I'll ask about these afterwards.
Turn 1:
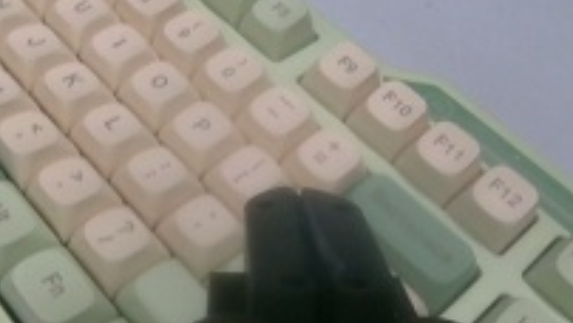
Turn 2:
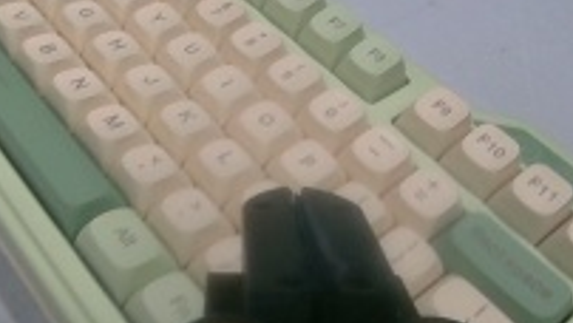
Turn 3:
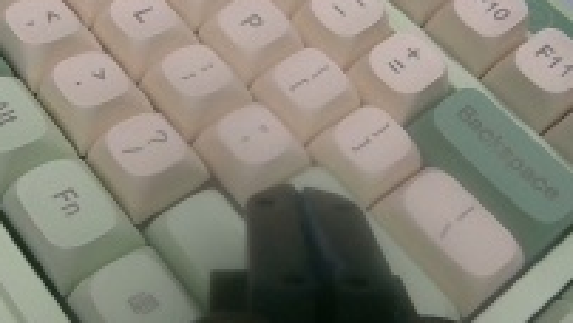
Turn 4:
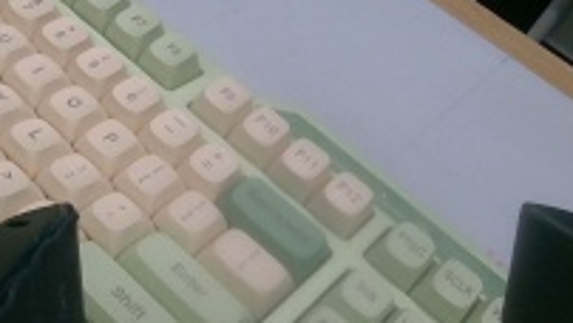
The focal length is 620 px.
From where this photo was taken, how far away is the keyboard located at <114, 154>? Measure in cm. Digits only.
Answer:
19.6
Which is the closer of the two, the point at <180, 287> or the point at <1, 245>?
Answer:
point at <1, 245>
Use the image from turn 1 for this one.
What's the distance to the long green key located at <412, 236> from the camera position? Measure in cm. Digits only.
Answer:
15.2
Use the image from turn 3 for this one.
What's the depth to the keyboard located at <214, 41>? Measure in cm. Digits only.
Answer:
13.8
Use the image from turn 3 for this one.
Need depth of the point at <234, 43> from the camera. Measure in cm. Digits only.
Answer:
13.5
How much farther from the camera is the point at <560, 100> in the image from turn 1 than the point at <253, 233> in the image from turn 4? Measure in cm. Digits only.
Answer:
6.6
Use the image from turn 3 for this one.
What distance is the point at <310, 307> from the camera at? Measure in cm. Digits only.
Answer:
7.6
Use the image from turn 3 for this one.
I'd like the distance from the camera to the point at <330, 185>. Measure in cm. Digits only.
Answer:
12.0
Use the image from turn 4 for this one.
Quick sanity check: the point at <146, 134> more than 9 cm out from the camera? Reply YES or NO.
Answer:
YES
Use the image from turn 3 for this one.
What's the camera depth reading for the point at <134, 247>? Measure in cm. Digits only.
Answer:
10.7
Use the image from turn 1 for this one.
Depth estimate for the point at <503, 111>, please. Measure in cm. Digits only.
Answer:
24.7
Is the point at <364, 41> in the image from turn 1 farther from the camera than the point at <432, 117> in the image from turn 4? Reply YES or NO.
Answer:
NO
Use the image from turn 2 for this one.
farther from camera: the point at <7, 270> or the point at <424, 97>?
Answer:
point at <424, 97>
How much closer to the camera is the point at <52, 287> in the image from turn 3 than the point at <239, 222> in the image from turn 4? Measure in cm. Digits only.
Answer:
8.8
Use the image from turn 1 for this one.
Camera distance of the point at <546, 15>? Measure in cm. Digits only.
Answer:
29.8
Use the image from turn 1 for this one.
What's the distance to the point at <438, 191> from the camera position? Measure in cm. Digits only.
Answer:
16.6
